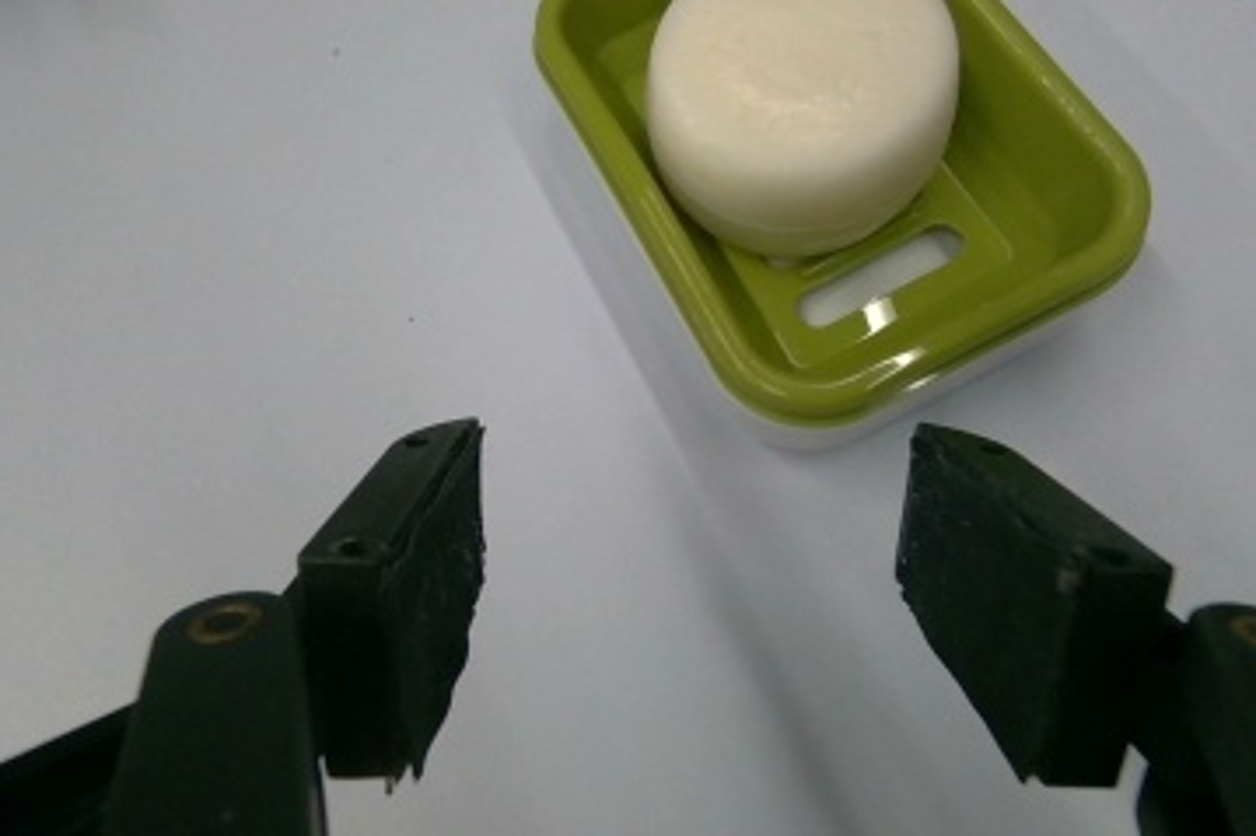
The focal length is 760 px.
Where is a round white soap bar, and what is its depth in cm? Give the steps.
Location: (802, 92)
Edges: (648, 125), (949, 125)
Size in the image = 949 − 648 = 301 px
Physical size ≈ 6.0 cm
Distance = focal length × physical size ÷ size in the image = 760 × 6.0 ÷ 301 = 15.1 cm
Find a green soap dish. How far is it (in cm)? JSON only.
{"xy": [1033, 201], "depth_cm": 16.7}
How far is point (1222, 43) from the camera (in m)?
0.189
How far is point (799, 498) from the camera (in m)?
0.172
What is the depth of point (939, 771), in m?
0.152
